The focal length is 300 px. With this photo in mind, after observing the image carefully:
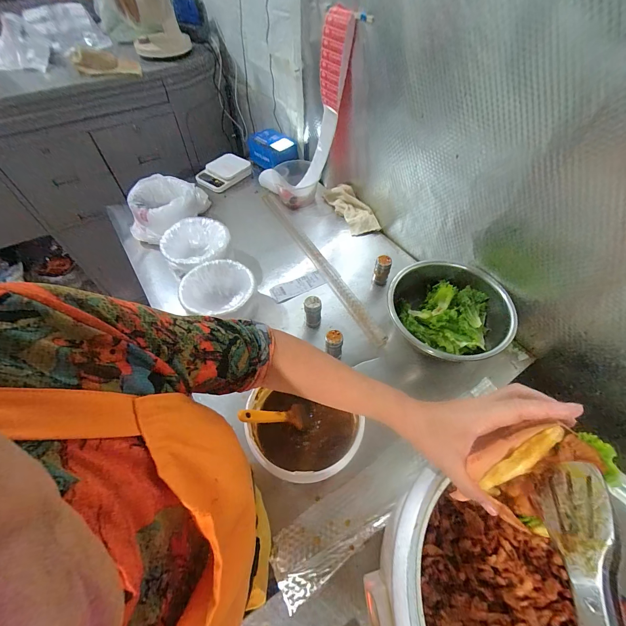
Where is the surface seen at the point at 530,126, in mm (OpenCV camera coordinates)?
(376, -321, 518)

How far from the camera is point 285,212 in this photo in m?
1.068

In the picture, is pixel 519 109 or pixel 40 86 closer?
pixel 519 109

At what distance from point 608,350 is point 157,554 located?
0.786m

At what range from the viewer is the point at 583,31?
41.4 centimetres

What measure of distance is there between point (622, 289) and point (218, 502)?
0.707 m

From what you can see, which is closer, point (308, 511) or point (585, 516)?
point (585, 516)

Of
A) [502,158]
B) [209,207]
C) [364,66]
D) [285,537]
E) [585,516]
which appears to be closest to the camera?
[585,516]

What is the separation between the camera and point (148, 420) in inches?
8.87

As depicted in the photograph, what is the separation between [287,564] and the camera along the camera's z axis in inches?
19.56

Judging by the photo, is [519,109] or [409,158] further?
[409,158]

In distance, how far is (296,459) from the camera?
0.511 m

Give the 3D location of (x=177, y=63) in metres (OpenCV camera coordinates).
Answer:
(-0.605, -1.110, 1.336)

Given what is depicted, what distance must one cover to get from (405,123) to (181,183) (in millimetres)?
721

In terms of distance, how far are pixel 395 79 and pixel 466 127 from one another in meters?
0.234

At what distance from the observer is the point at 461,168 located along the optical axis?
0.660 m

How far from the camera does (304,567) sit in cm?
49.5

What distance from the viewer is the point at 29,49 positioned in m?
1.215

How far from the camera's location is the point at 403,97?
0.707 metres

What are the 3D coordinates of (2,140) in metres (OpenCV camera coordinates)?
(-1.211, -0.671, 1.169)

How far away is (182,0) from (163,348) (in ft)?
7.740

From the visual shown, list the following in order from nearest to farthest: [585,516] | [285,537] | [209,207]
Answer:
[585,516]
[285,537]
[209,207]

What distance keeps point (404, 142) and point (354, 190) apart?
10.99 inches
